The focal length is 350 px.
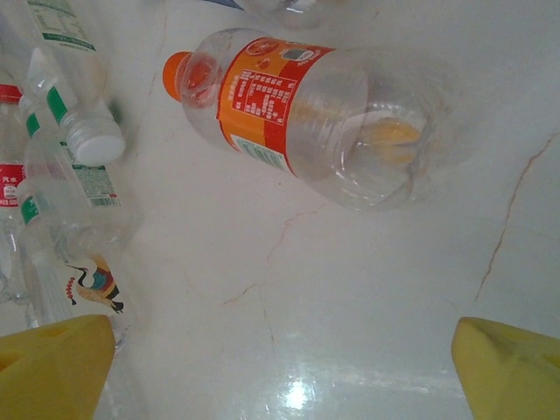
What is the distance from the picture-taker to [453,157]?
0.487 feet

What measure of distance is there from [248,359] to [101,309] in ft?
0.415

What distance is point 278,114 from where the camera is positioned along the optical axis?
0.427 feet

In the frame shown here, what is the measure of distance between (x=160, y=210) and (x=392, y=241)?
18.8 cm

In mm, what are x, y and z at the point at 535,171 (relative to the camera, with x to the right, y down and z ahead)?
(100, -15, 132)

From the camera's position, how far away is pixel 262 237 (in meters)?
0.216

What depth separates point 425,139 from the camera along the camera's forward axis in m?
0.116

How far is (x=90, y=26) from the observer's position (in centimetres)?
31.9

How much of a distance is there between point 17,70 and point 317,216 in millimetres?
283

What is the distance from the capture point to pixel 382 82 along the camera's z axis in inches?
4.44

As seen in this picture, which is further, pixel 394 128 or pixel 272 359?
pixel 272 359

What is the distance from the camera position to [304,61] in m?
0.129

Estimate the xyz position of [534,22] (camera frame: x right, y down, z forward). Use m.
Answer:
(0.096, -0.071, 0.128)

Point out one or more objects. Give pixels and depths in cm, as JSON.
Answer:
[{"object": "orange-capped bottle", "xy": [297, 113], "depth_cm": 12.5}]

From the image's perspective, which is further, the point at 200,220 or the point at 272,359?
the point at 200,220

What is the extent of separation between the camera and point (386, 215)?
168mm

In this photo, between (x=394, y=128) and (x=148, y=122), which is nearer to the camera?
(x=394, y=128)

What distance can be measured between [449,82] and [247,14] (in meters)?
0.128
